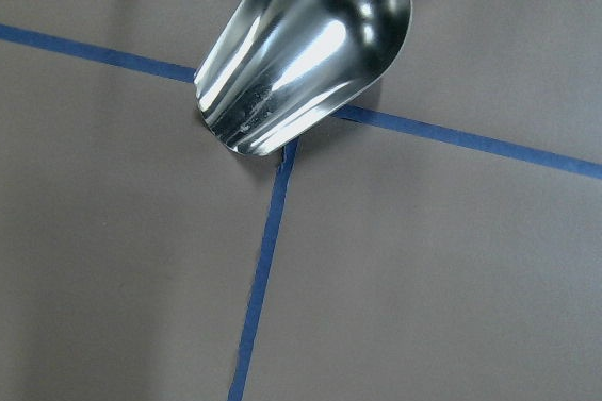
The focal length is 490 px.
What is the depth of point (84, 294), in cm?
34.1
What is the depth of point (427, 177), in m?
0.349
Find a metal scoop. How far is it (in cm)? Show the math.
Position in the image: (293, 69)
Opposite edges: (194, 78), (379, 78)
Size in pixels = 379 − 194 = 185 px
Real size ≈ 11.9 cm
Distance = focal length × real size / size in pixels = 490 × 11.9 / 185 = 31.5 cm
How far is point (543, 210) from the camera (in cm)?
35.5
